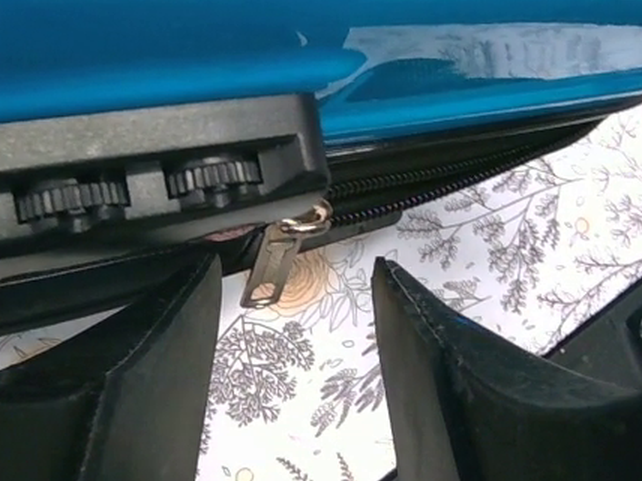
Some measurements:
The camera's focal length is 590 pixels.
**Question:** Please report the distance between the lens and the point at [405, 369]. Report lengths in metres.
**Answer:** 0.108

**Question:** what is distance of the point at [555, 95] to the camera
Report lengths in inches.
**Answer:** 5.1

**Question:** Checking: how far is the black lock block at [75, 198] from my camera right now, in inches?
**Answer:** 2.5

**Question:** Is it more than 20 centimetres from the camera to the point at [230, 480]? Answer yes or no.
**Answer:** Yes.

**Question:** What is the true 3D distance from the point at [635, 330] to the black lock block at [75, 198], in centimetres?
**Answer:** 34.6

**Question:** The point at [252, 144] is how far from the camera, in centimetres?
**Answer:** 7.0

